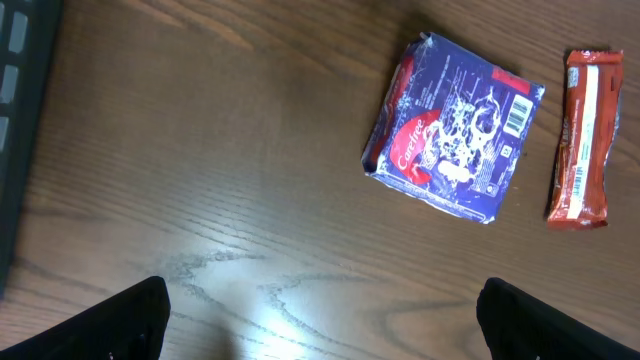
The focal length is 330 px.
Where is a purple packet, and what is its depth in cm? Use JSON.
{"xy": [443, 149], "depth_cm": 26.1}
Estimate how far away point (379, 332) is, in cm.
33.7
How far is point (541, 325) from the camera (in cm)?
6.7
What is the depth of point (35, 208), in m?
0.283
